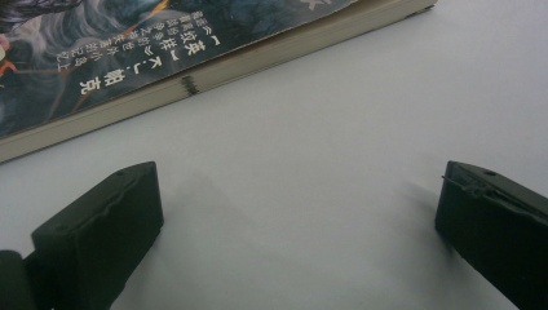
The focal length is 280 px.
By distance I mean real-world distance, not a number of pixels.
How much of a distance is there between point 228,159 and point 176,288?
5.3 centimetres

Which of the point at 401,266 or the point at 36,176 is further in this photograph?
the point at 36,176

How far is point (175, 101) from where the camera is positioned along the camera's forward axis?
0.14 metres

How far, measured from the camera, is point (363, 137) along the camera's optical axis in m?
0.12

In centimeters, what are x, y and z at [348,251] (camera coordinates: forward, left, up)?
(10.4, -2.8, -3.6)

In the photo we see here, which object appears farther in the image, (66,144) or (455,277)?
(66,144)

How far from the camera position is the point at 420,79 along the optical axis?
0.458 feet

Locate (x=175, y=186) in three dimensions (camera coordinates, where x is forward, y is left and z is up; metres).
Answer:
(0.118, 0.041, -0.013)

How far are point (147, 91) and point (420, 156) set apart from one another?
0.415ft

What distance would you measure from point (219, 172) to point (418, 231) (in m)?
0.08

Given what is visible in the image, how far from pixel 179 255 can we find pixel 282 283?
3.9 cm

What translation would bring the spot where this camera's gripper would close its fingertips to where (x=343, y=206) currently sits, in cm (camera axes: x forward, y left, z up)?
(-0.1, -1.9, -1.4)

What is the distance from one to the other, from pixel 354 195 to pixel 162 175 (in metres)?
0.08

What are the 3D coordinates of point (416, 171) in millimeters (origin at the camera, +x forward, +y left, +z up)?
(118, -60, -7)

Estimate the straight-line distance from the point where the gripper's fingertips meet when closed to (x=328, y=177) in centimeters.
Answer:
1.6

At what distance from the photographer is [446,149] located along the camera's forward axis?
0.12m

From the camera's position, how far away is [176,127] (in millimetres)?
132

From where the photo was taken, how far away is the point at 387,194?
4.47 inches

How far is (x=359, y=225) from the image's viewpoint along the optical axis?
0.355ft

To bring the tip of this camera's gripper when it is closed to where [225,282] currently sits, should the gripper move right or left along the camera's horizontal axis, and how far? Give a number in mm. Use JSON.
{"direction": "left", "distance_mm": 26}

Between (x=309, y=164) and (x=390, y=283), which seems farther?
(x=309, y=164)

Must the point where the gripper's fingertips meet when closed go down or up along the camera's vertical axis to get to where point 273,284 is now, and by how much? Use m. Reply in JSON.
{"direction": "down", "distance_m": 0.040}

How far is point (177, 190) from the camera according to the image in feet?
0.38

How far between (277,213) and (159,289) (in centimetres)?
5.0

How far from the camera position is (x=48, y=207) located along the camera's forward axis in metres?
0.12
